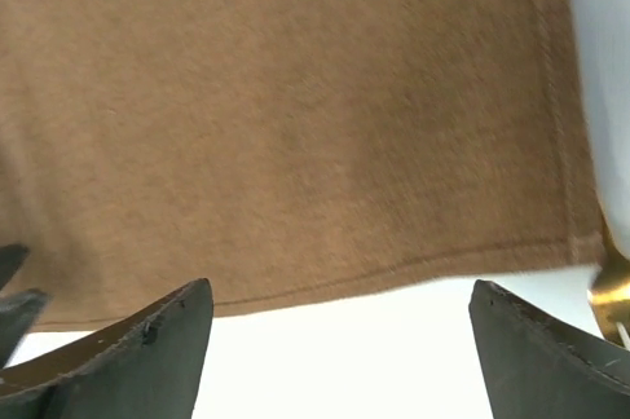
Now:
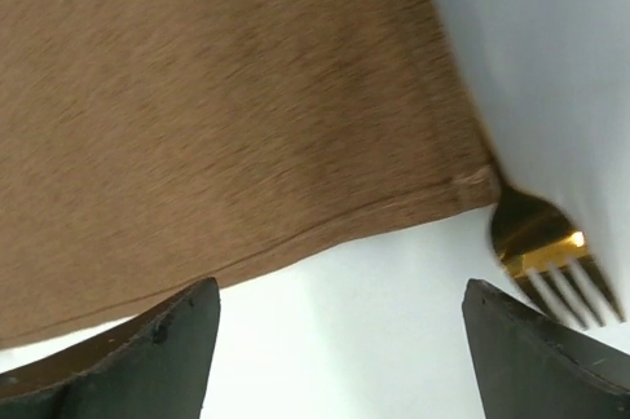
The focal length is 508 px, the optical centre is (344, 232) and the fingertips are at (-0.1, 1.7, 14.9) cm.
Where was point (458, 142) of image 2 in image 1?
[578, 209]
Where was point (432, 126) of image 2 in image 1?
[556, 192]
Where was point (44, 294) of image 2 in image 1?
[132, 286]
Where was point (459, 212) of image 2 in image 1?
[568, 269]
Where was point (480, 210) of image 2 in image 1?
[586, 270]
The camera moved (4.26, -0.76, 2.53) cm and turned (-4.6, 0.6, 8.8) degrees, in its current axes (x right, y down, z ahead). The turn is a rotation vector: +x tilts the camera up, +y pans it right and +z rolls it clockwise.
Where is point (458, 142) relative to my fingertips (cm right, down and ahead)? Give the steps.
Match in image 1: (578, 209)
Lens distortion: small
Without the rotation = (578, 209) rotated by (4.6, -0.6, -8.8) degrees = (564, 133)
Disparity in x = 564 - 458 = 106 px
Pixels from centre = 564 - 344 = 220 px
Depth = (focal length * move right - pixels from centre * move ahead) / disparity = (508 * 4.26 - 220 * 2.53) / 106 = (2164.08 - 556.6) / 106 = 1607.48 / 106 = 15.2 cm
Right of the camera = (x - centre x) * depth / focal length = (458 - 344) * 15.2 / 508 = 3.4 cm
Down from the camera = (y - centre y) * depth / focal length = (142 - 232) * 15.2 / 508 = -2.7 cm
From the fingertips = (right, down, depth) - fingertips = (3.4, -2.7, 15.2) - (-0.1, 1.7, 14.9) = (3.5, -4.4, 0.3) cm
Between the fingers? no
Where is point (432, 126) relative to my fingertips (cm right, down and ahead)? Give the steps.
Match in image 1: (556, 192)
Lens distortion: small
Without the rotation = (556, 192) rotated by (4.6, -0.6, -8.8) degrees = (541, 119)
Disparity in x = 541 - 432 = 109 px
Pixels from centre = 541 - 344 = 197 px
Depth = (focal length * move right - pixels from centre * move ahead) / disparity = (508 * 4.26 - 197 * 2.53) / 109 = (2164.08 - 498.41) / 109 = 1665.67 / 109 = 15.3 cm
Right of the camera = (x - centre x) * depth / focal length = (432 - 344) * 15.3 / 508 = 2.7 cm
Down from the camera = (y - centre y) * depth / focal length = (126 - 232) * 15.3 / 508 = -3.2 cm
From the fingertips = (right, down, depth) - fingertips = (2.7, -3.2, 15.3) - (-0.1, 1.7, 14.9) = (2.8, -4.9, 0.4) cm
Between the fingers? no
